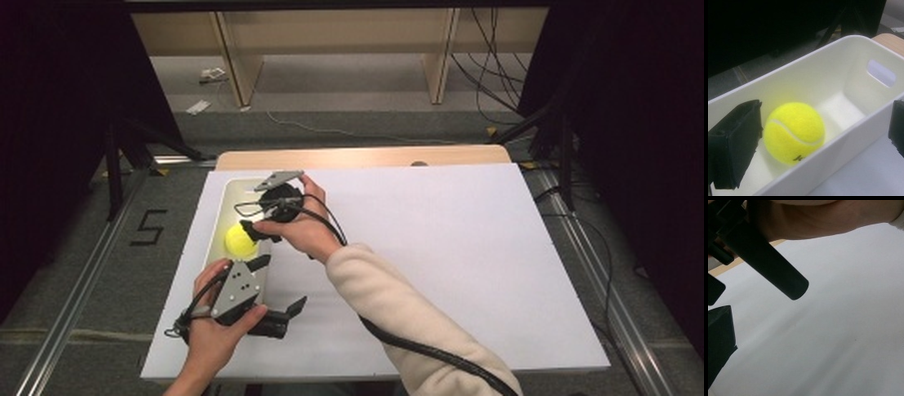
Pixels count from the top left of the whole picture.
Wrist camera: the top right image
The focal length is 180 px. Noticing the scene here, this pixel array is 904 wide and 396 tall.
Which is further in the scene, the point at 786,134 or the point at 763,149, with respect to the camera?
the point at 763,149

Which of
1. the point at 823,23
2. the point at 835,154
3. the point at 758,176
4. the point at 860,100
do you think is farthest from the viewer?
the point at 823,23

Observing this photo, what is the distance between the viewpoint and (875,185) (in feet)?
0.623

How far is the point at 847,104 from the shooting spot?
10.32 inches

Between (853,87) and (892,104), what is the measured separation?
10.6 centimetres

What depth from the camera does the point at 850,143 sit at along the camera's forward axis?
0.510 ft

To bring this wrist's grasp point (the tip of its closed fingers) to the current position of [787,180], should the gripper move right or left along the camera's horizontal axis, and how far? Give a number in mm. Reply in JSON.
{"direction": "left", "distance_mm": 24}

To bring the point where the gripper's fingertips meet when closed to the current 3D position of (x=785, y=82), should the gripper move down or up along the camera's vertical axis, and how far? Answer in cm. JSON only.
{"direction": "up", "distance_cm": 2.4}

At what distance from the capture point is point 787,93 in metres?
0.204

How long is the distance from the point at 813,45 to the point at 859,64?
52.78 inches

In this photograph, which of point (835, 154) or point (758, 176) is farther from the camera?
point (758, 176)

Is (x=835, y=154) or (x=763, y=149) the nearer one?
(x=835, y=154)

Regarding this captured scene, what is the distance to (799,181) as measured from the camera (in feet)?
0.451

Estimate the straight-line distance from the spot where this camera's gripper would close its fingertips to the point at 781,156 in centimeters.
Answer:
9.2

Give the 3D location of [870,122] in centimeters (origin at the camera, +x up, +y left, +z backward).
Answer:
(-2.1, -5.5, -15.0)

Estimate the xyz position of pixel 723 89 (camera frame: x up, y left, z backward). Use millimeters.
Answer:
(59, 561, -1226)

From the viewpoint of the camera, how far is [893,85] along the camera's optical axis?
0.201 m

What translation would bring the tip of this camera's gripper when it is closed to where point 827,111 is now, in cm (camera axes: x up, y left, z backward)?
(-1.3, -2.0, -14.3)

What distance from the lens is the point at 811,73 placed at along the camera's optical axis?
20.9 cm

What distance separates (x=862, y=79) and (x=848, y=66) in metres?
0.026

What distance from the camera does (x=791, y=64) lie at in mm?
186

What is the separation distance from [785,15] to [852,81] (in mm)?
1061

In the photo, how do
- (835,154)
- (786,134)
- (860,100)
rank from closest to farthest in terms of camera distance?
(835,154)
(786,134)
(860,100)

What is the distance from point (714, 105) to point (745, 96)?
0.093 ft

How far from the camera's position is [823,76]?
0.734ft

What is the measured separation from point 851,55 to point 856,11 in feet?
3.898

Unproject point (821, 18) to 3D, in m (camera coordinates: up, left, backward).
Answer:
(0.595, -0.114, -1.321)
